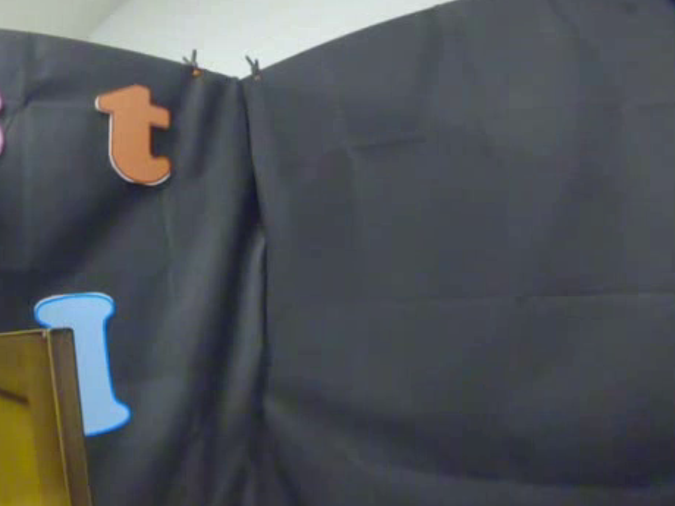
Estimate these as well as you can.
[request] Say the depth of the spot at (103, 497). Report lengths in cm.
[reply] I'd estimate 59.7 cm.
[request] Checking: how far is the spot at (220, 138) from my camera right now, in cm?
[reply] Maybe 111.0 cm.
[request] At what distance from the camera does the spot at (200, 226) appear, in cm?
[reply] Roughly 95.1 cm.
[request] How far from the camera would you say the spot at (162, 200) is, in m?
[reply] Its depth is about 0.952 m.
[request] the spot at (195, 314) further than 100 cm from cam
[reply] no
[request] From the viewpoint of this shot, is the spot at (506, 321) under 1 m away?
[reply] yes
